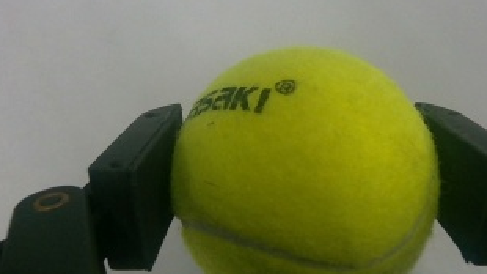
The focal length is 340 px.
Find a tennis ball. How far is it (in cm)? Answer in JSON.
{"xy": [307, 185], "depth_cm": 6.6}
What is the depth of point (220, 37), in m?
0.167
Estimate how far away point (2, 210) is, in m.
0.163
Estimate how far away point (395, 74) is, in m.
0.161
